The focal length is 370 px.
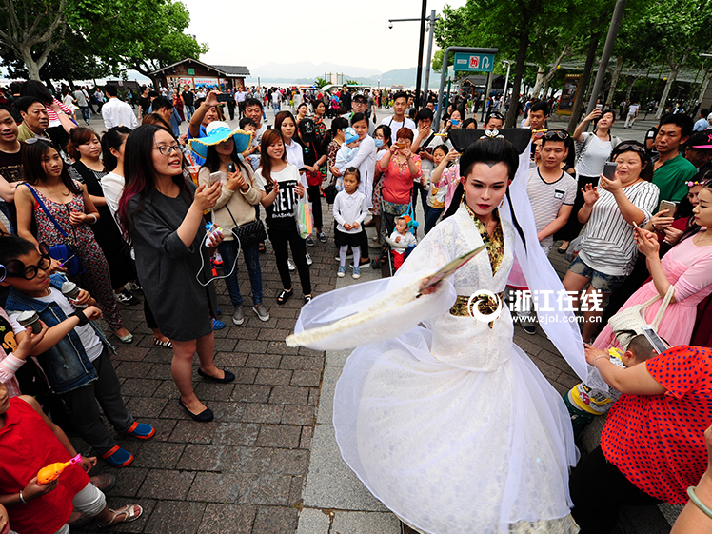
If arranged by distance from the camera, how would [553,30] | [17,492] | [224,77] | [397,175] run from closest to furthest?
[17,492] → [397,175] → [553,30] → [224,77]

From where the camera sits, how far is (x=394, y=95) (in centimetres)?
726

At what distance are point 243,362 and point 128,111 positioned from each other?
6.81 m

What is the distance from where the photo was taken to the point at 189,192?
2.72 m

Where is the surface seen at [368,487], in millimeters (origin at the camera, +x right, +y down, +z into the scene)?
(75, 1322, 2207)

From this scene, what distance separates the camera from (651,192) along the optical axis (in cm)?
347

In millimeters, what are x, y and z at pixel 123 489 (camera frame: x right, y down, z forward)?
(-1597, 1525, 2504)

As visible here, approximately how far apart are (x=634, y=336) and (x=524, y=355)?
25.9 inches

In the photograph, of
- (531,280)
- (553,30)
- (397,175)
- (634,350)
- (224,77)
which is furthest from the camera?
(224,77)

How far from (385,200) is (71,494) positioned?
4.55 metres

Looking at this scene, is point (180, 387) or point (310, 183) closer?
point (180, 387)

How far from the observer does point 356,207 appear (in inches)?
206

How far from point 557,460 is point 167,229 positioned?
9.16ft

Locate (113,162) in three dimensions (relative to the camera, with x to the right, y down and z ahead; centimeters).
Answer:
(-267, -115, 402)

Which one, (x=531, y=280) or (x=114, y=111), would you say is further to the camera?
(x=114, y=111)

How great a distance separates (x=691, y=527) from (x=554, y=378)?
102 inches

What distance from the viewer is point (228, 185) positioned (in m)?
3.16

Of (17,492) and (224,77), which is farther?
(224,77)

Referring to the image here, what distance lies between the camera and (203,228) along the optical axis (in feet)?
9.29

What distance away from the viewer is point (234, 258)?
159 inches

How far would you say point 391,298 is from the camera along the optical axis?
70.4 inches

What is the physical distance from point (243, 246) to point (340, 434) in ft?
7.78

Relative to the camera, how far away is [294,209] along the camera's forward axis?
4.27m
